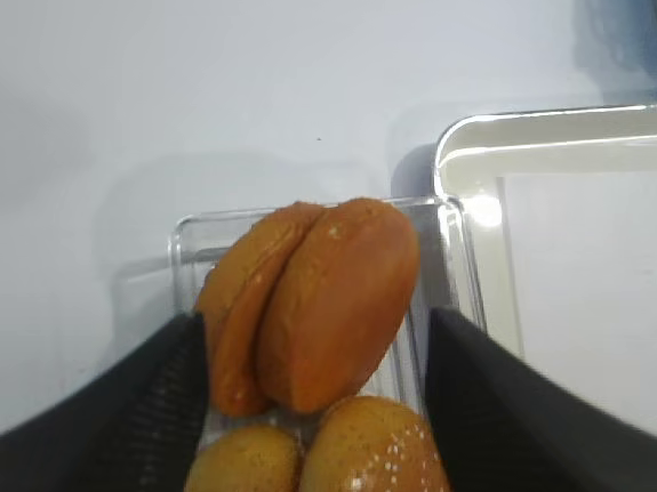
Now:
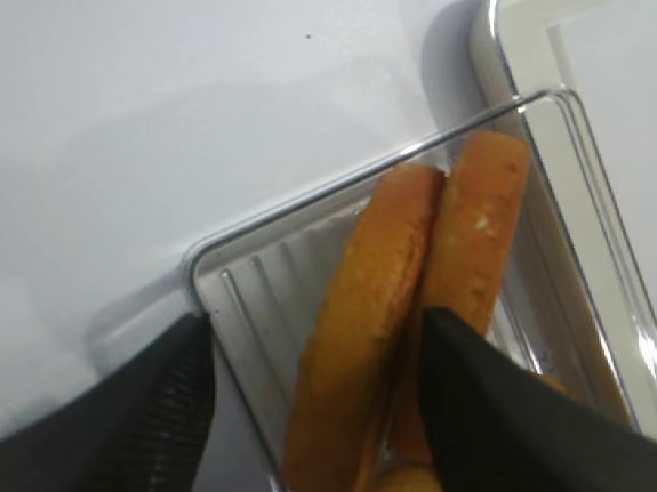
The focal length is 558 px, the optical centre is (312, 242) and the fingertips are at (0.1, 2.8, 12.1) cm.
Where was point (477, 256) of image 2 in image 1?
[321, 247]
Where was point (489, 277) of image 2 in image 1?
[324, 259]
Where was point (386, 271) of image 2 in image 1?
[269, 237]
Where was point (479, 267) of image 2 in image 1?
[320, 253]
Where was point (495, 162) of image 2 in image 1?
[359, 207]
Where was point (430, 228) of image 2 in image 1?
[306, 231]
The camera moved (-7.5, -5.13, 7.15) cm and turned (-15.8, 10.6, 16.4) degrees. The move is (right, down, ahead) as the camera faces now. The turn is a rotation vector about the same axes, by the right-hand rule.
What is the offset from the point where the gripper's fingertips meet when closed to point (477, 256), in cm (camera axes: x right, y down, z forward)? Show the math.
In image 1: (321, 247)
Lens distortion: small
Corrected for the turn = (321, 247) rotated by (15.8, -10.6, -16.4) degrees = (194, 103)
Disparity in x = 194 − 477 = -283 px
Pixels from centre = 194 − 312 = -118 px
Depth = (focal length × move right − pixels from centre × move ahead) / disparity = (558 × (-7.5) − (-118) × 7.15) / (-283) = (-4185 − (-843.7)) / (-283) = -3341.3 / (-283) = 11.8 cm
Right of the camera = (x − centre x) × depth / focal length = (477 − 312) × 11.8 / 558 = 3.5 cm
Down from the camera = (y − centre y) × depth / focal length = (256 − 242) × 11.8 / 558 = 0.3 cm
Offset = (right, down, depth) − fingertips = (3.5, 0.3, 11.8) − (0.1, 2.8, 12.1) = (3.4, -2.5, -0.3) cm
Would the fingertips close on that exact spot? no
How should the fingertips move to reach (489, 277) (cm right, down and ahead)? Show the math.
In image 1: (324, 259)
Lens distortion: small
Corrected for the turn = (324, 259) rotated by (15.8, -10.6, -16.4) degrees = (201, 114)
Disparity in x = 201 − 489 = -288 px
Pixels from centre = 201 − 312 = -111 px
Depth = (focal length × move right − pixels from centre × move ahead) / disparity = (558 × (-7.5) − (-111) × 7.15) / (-288) = (-4185 − (-793.65)) / (-288) = -3391.35 / (-288) = 11.8 cm
Right of the camera = (x − centre x) × depth / focal length = (489 − 312) × 11.8 / 558 = 3.7 cm
Down from the camera = (y − centre y) × depth / focal length = (277 − 242) × 11.8 / 558 = 0.7 cm
Offset = (right, down, depth) − fingertips = (3.7, 0.7, 11.8) − (0.1, 2.8, 12.1) = (3.6, -2.1, -0.3) cm
Would the fingertips close on that exact spot? no
